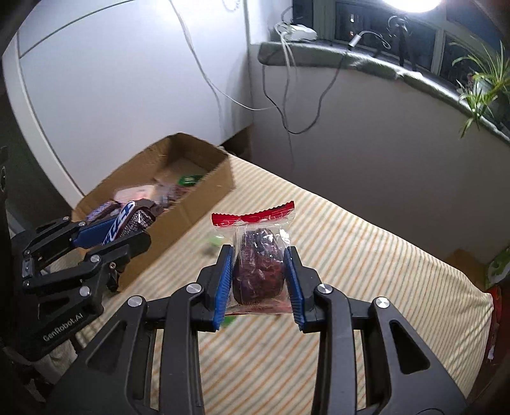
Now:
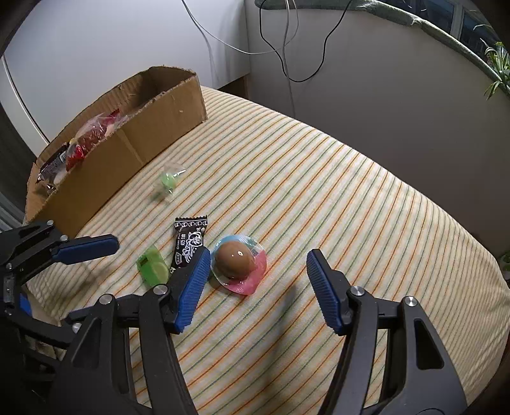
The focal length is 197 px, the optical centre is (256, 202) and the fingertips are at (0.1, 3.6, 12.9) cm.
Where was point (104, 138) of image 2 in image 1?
[167, 208]
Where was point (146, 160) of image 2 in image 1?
[192, 222]
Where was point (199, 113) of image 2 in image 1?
[229, 185]
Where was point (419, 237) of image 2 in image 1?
[389, 267]
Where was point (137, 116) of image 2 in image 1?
[192, 194]
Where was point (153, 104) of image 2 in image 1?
[202, 183]
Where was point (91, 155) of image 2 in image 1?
[158, 220]
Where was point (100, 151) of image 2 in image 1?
[164, 217]
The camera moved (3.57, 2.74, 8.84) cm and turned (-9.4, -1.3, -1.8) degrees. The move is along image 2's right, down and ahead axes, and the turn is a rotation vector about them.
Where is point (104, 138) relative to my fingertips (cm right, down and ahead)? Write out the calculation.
Match in image 1: (167, 208)
Lens distortion: too large to triangulate
Estimated depth ≈ 13.1 cm
Right of the camera ≈ -13.7 cm
Down from the camera ≈ -5.8 cm
Offset = (right, down, depth) - fingertips = (-13.7, -5.8, 13.1) - (0.1, 3.6, 12.9) = (-13.8, -9.4, 0.2) cm
Between the fingers? no
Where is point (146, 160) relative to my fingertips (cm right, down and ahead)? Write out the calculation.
Match in image 1: (192, 222)
Lens distortion: too large to triangulate
Estimated depth ≈ 18.9 cm
Right of the camera ≈ -12.1 cm
Down from the camera ≈ -4.6 cm
Offset = (right, down, depth) - fingertips = (-12.1, -4.6, 18.9) - (0.1, 3.6, 12.9) = (-12.2, -8.2, 6.0) cm
Between the fingers? no
